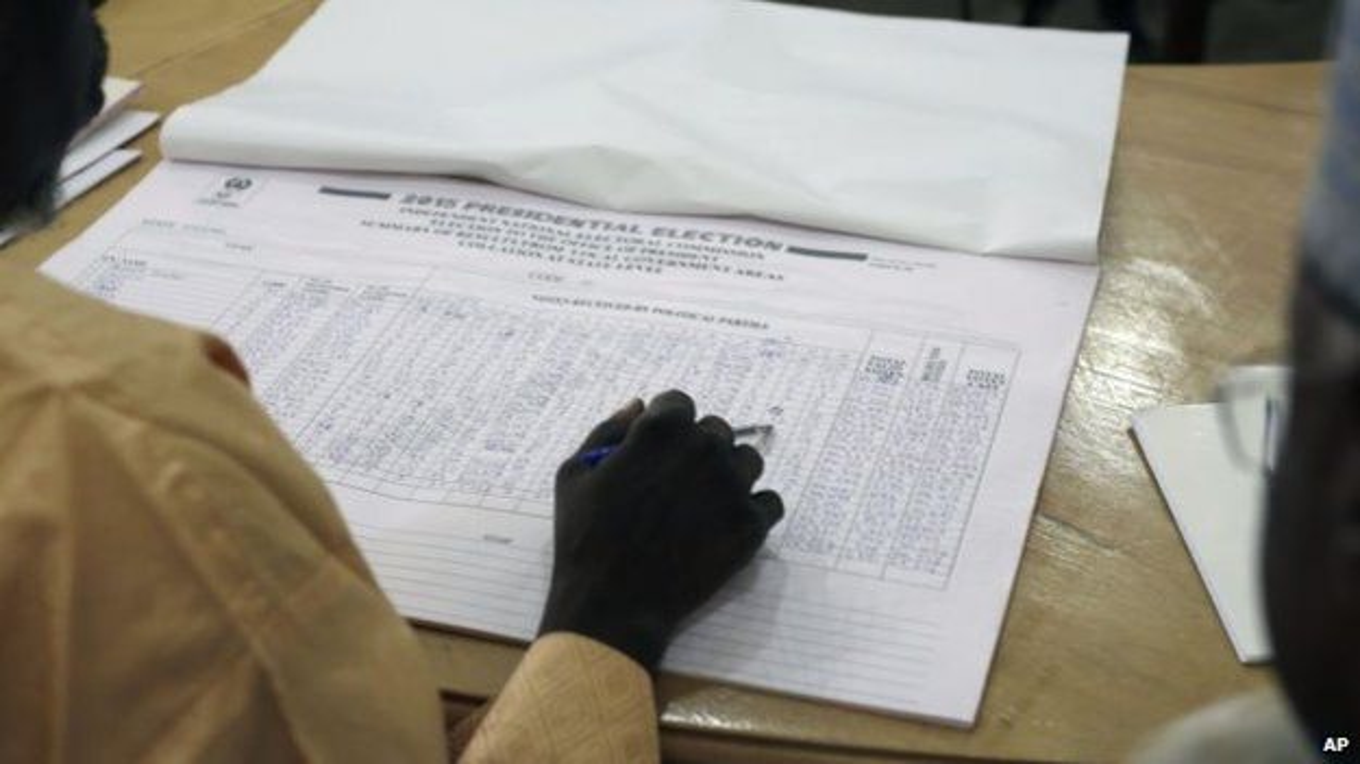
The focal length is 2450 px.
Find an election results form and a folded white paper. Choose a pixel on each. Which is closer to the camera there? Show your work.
Election results form: pixel (592, 329), depth ≈ 112.0 cm
Folded white paper: pixel (1215, 506), depth ≈ 98.6 cm
Depths: 98.6 < 112.0
Answer: folded white paper
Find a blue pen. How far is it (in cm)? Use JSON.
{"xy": [736, 434], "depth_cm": 103.9}
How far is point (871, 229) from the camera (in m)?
1.173
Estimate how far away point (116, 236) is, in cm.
122.6
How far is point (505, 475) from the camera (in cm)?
103.2
